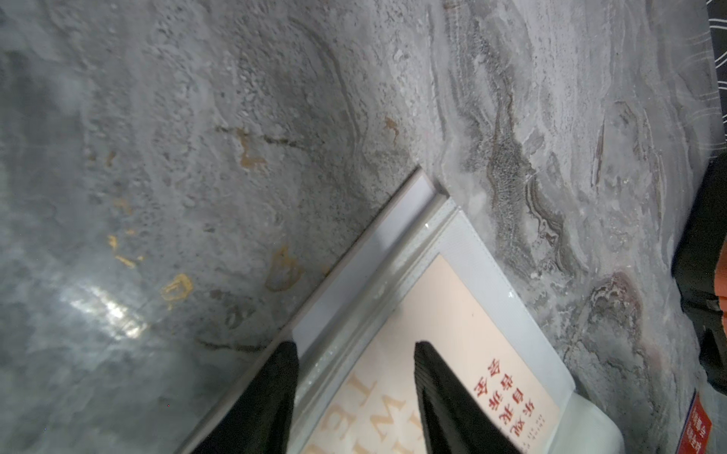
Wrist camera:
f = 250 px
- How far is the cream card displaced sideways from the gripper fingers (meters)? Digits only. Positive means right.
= +0.005
